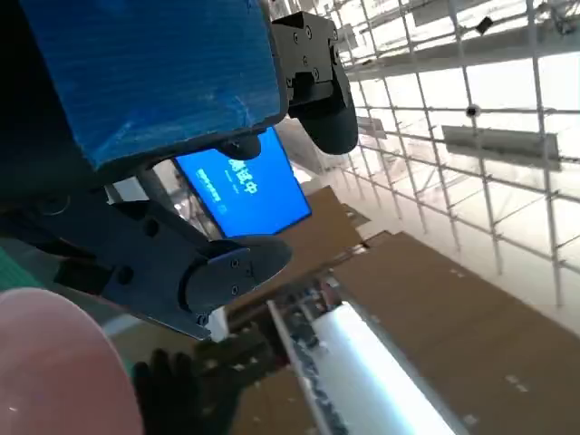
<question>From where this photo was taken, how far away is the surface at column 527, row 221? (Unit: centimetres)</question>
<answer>Estimated at 303.2 centimetres.</answer>
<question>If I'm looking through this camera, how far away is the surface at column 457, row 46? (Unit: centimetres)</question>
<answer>The depth is 297.5 centimetres.</answer>
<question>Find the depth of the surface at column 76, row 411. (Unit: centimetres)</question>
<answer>Depth: 32.9 centimetres.</answer>
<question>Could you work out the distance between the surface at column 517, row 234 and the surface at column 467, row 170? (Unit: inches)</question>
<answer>~30.0 inches</answer>
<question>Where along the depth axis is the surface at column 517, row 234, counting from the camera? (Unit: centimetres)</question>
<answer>I'd estimate 315.7 centimetres.</answer>
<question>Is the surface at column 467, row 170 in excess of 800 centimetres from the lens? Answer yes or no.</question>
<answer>no</answer>
